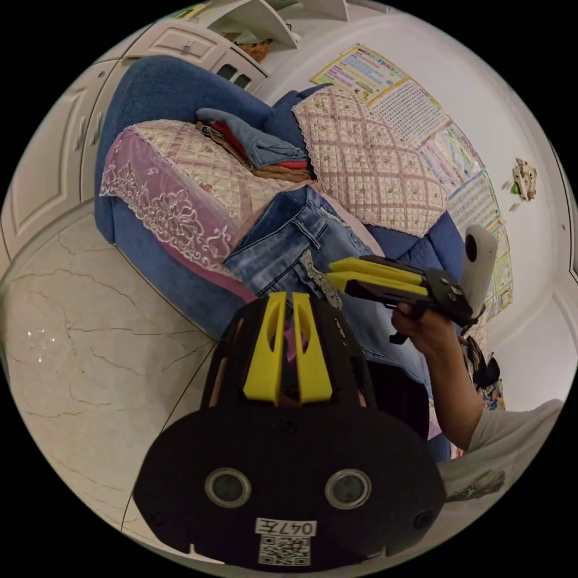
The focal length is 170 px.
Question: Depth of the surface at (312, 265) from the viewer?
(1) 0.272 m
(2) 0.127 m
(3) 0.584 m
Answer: 1

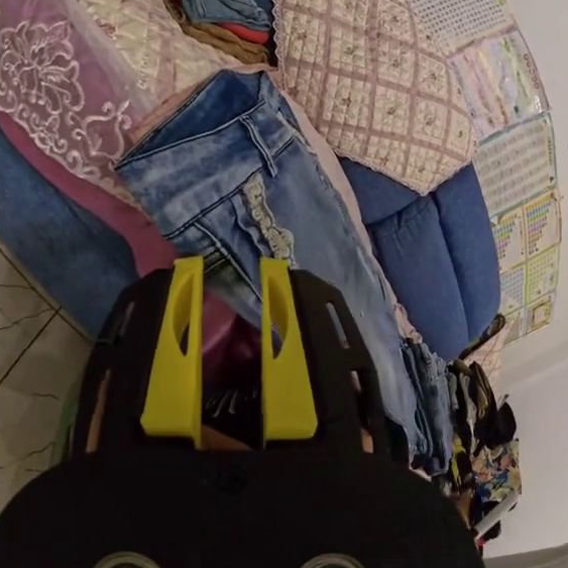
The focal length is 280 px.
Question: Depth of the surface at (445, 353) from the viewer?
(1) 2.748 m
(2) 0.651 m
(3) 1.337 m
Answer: 3

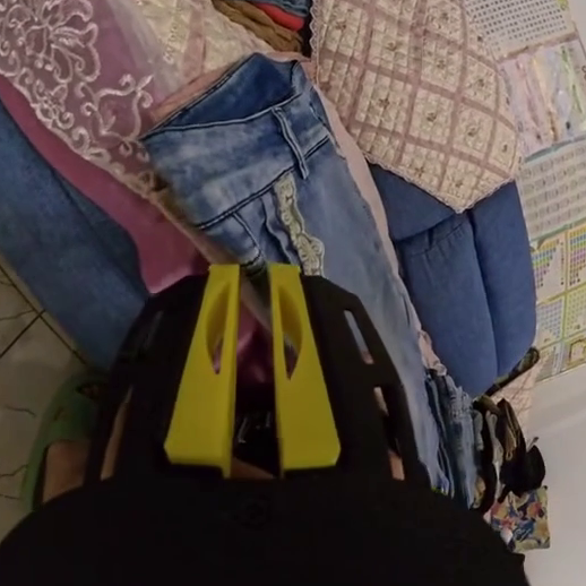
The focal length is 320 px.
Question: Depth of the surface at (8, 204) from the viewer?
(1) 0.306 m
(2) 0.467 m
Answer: 1

